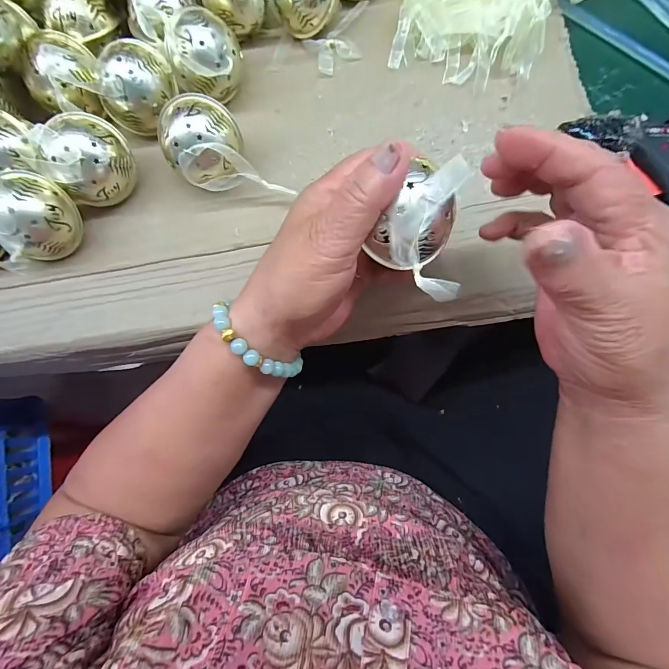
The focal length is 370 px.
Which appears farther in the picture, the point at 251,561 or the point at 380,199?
the point at 251,561

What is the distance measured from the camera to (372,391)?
0.463 metres

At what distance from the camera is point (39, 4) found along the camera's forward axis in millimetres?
290

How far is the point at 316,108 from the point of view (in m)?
0.311

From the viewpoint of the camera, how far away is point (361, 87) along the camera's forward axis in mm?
310

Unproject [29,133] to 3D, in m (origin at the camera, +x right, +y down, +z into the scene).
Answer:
(-0.220, -0.145, 0.265)

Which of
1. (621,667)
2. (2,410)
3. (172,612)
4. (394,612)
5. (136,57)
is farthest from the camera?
(2,410)

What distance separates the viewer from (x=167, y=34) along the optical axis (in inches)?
10.54

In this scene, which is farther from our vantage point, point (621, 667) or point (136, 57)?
point (136, 57)

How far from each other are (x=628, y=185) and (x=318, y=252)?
0.134 meters

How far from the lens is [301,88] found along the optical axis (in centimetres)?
31.5

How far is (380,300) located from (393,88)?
0.597 feet

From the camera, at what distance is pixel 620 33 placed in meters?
0.319

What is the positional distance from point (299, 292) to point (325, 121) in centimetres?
19.9

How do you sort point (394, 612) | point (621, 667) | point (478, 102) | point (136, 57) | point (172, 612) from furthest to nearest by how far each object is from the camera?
point (478, 102) > point (136, 57) > point (621, 667) > point (394, 612) > point (172, 612)

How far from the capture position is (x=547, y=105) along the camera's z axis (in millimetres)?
305

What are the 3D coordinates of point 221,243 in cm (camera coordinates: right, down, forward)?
(-8.9, -7.2, 29.2)

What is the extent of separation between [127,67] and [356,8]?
202 mm

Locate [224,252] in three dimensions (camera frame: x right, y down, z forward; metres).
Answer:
(-0.088, -0.065, 0.293)

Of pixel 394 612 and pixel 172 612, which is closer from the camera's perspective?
pixel 172 612

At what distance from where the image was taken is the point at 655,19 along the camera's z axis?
0.325 metres

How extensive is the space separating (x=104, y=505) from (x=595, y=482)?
301mm
